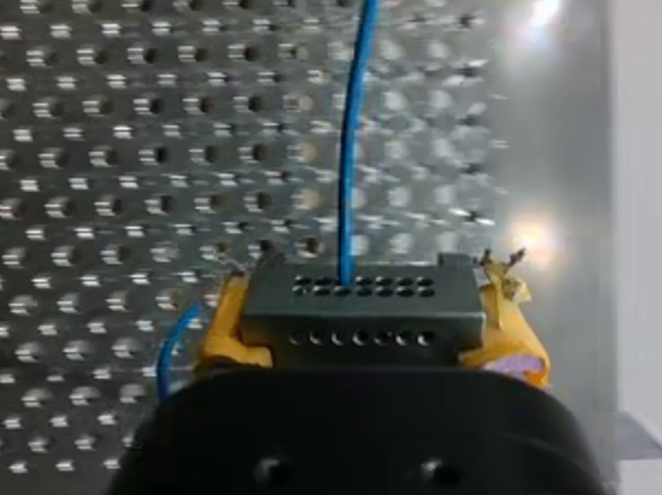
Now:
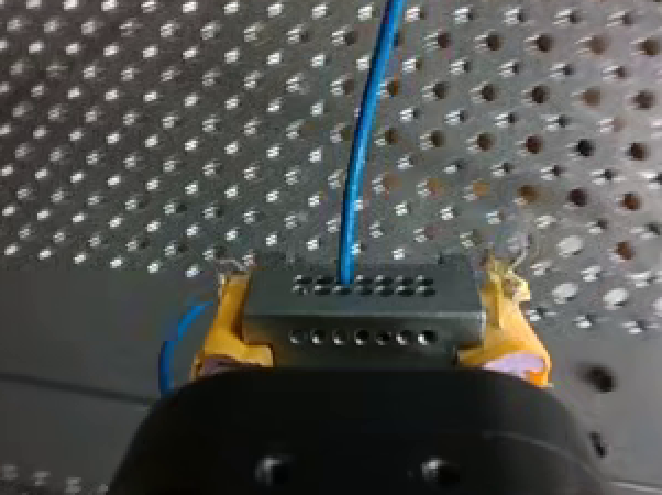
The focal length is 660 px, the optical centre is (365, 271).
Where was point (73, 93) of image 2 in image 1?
out of view
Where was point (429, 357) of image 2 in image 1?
moved
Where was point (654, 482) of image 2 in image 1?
out of view
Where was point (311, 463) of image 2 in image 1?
on the gripper
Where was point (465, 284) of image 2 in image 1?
on the gripper
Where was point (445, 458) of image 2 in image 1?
on the gripper
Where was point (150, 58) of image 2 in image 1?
out of view
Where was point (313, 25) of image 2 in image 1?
out of view
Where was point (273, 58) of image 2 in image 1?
out of view
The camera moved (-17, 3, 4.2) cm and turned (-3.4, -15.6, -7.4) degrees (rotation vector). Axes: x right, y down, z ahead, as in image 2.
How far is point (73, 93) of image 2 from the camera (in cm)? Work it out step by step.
In image 1: out of view, so can't triangulate
Depth by eye ≈ 32.9 cm
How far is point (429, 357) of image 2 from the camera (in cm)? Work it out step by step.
In image 1: it moved, so can't triangulate
Depth by eye ≈ 12.1 cm
